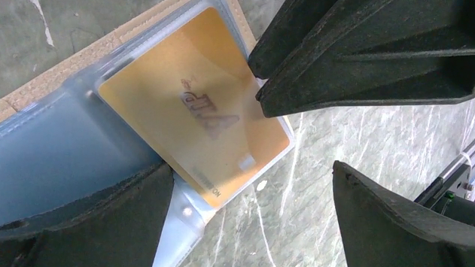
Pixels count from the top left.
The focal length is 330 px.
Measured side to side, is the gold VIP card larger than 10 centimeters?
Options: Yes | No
No
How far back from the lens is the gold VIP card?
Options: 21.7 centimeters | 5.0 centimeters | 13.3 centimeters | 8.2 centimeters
13.3 centimeters
